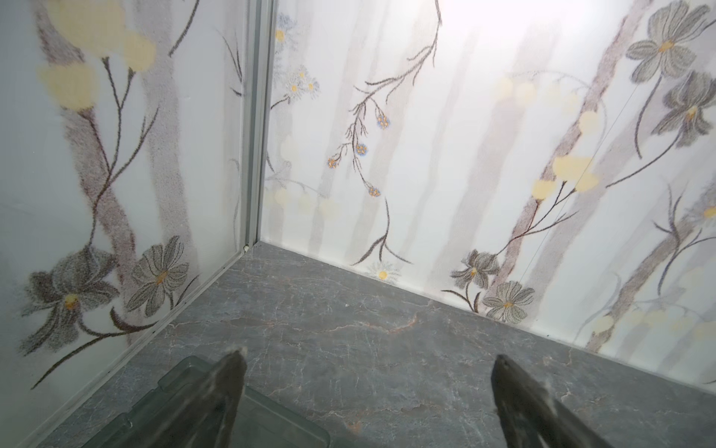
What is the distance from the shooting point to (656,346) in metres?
0.549

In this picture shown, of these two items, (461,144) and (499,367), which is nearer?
(499,367)

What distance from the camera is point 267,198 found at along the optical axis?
54.8 cm

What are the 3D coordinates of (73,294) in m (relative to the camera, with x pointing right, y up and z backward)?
(-0.313, -0.073, -0.267)

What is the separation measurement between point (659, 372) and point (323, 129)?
2.940 feet

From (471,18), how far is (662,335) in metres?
0.726

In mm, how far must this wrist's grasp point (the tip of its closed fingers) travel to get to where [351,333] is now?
346

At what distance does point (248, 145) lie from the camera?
0.473 meters

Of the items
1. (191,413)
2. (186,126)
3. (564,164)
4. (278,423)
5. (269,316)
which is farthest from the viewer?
(564,164)

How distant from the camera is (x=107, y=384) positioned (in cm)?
27.7

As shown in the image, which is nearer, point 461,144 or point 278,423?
point 278,423

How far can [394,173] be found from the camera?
496 mm

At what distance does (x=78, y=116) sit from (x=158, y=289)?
0.797 ft

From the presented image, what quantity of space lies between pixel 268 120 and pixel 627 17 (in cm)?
59.2

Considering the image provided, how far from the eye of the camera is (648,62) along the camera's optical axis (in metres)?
0.382

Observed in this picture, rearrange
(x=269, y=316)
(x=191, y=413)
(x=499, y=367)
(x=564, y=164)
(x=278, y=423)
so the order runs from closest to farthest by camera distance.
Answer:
(x=191, y=413) → (x=499, y=367) → (x=278, y=423) → (x=269, y=316) → (x=564, y=164)

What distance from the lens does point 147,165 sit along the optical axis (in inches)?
12.11

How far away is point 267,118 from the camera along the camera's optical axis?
1.564 ft

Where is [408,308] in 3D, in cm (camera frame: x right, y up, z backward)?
(8.6, -16.4, -50.2)

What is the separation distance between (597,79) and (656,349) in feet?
1.875

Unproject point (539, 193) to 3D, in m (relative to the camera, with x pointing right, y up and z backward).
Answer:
(0.329, 0.048, -0.475)

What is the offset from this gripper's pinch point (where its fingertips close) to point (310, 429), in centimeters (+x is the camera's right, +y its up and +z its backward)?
(-6.4, -17.5, -19.5)

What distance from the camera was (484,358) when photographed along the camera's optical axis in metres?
0.445

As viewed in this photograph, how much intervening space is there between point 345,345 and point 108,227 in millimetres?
333

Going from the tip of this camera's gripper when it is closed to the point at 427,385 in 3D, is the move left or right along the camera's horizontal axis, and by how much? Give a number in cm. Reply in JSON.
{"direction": "right", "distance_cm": 9.3}

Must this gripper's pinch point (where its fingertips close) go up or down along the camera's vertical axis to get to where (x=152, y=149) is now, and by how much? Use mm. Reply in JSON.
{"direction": "up", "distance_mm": 133}

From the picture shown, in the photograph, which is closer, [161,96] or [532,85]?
[161,96]
